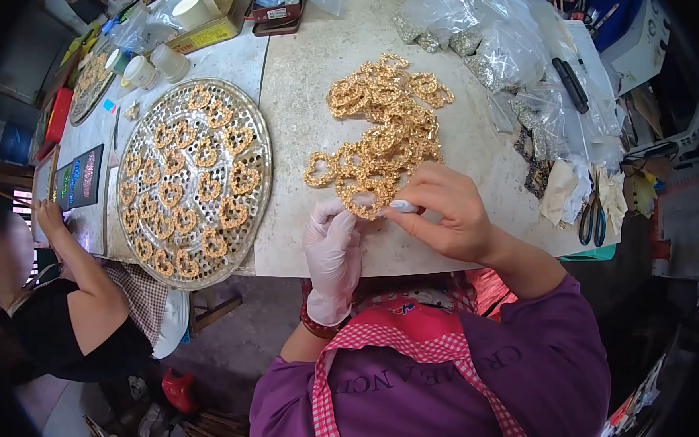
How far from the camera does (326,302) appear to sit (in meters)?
0.279

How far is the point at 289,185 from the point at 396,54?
27.2cm

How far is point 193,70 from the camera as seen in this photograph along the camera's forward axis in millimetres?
339

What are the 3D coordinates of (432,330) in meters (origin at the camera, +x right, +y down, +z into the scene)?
(0.098, 0.131, 0.256)

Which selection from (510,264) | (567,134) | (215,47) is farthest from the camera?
(215,47)

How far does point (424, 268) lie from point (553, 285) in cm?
20.1

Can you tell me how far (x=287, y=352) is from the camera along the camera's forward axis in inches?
14.39

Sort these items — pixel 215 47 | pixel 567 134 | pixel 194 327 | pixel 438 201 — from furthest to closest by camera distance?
pixel 194 327 > pixel 215 47 > pixel 567 134 > pixel 438 201

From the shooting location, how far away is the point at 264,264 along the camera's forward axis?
1.078ft

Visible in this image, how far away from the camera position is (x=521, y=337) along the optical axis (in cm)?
20.7

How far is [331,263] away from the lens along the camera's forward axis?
0.253 m

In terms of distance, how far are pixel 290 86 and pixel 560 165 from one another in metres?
0.459

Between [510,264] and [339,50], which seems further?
[339,50]

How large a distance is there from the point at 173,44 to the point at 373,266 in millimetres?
545

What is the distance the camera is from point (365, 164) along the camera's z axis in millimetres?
318

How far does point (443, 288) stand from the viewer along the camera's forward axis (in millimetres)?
430

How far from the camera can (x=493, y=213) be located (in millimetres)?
324

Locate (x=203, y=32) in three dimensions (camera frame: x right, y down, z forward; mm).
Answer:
(-271, -345, 296)

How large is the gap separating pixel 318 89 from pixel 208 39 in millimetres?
270

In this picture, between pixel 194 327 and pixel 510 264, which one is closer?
pixel 510 264

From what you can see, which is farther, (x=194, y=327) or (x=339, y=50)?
(x=194, y=327)

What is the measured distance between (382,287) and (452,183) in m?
0.321

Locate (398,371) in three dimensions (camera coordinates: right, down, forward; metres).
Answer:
(0.052, 0.164, 0.222)
